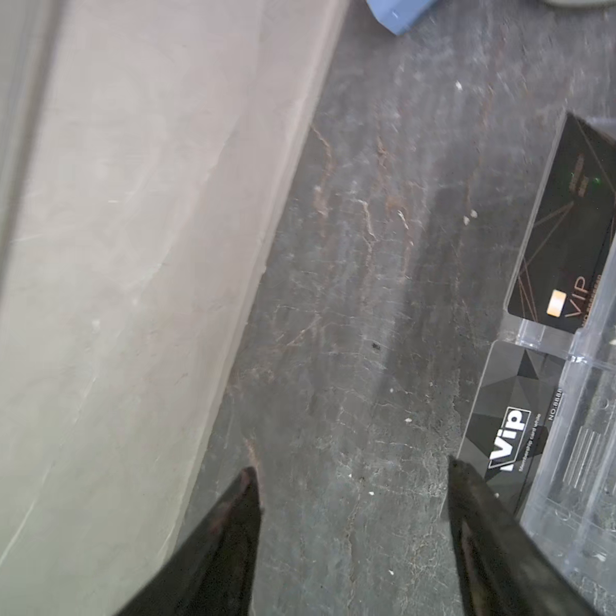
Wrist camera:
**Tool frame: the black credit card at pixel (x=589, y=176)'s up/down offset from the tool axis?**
6.1 cm up

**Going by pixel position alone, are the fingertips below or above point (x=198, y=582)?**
Above

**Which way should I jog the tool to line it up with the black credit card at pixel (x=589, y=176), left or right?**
Right

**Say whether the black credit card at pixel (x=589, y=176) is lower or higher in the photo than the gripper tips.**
Higher

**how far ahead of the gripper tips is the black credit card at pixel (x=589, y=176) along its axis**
10.0 cm

